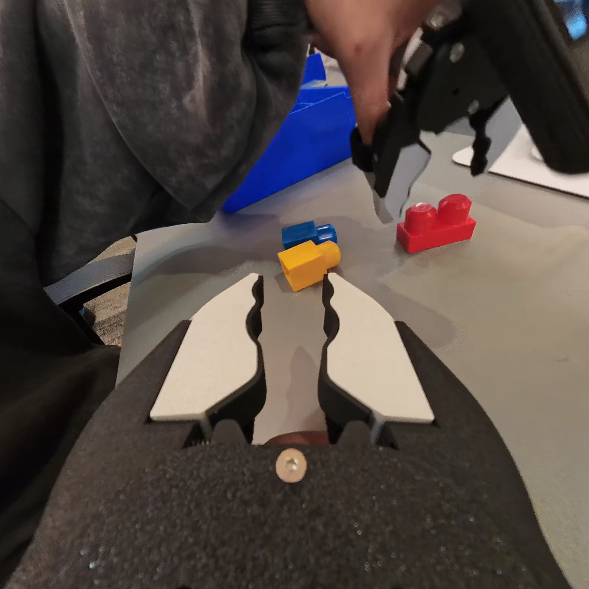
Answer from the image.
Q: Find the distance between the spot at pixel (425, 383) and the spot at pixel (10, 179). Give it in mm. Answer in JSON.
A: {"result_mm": 295}
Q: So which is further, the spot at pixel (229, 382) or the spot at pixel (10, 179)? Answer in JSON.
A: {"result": "spot at pixel (10, 179)"}
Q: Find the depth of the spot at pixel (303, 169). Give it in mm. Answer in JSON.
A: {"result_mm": 432}
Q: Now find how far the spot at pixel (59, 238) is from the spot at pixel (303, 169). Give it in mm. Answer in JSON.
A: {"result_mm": 351}
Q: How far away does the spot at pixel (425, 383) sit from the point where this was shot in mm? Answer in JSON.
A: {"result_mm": 70}
